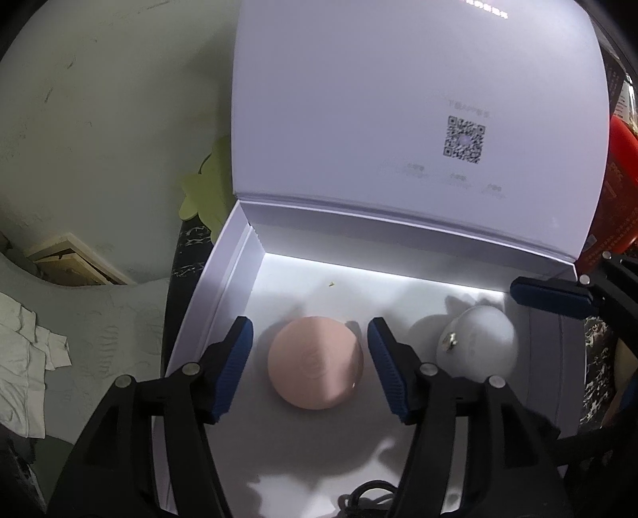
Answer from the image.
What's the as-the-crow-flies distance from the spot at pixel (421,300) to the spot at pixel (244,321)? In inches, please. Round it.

4 inches.

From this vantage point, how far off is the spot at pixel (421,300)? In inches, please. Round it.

6 inches.

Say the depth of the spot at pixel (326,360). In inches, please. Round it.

5 inches.

